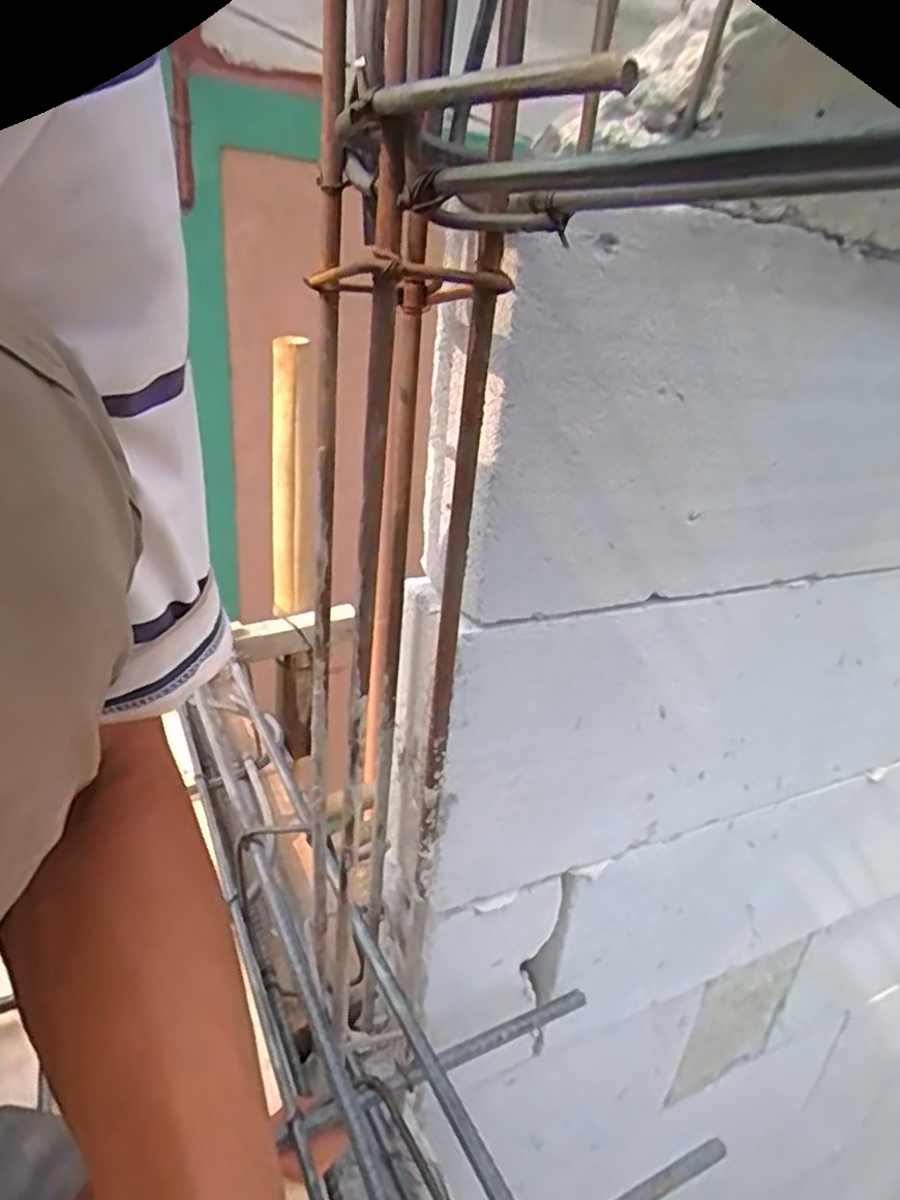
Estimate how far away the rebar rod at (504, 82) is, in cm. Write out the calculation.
Endpoints: (371, 98), (639, 70)
Real size ≈ 7.2 cm
Size in the image = √((639 − 371)² + (98 − 70)²) = 269 px
Focal length ≈ 720 px
Distance = focal length × real size / size in the image = 720 × 7.2 / 269 = 19.3 cm
